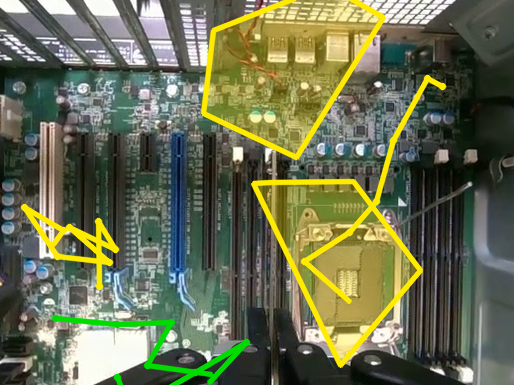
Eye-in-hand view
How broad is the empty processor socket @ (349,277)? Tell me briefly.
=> About 1.9 inches, judging by the image.
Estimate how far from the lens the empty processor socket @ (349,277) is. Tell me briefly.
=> I'd say 10.6 inches.
